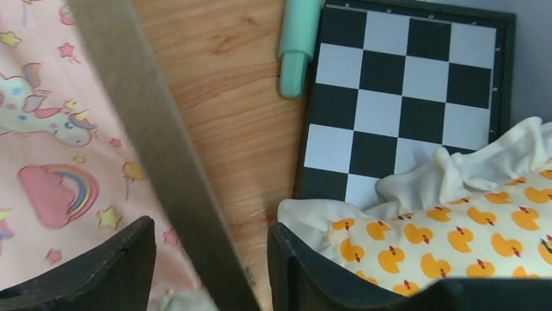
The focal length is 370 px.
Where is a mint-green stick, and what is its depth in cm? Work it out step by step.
Position in the image: (299, 31)
Endpoints: (282, 33), (315, 39)
Apparent size = √((315 − 282)² + (39 − 33)²) = 34 px
Physical size ≈ 3.0 cm
Distance = focal length × physical size ÷ apparent size = 370 × 3.0 ÷ 34 = 32.6 cm
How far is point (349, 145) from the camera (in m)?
0.291
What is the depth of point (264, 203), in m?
0.325
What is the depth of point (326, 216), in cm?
25.5
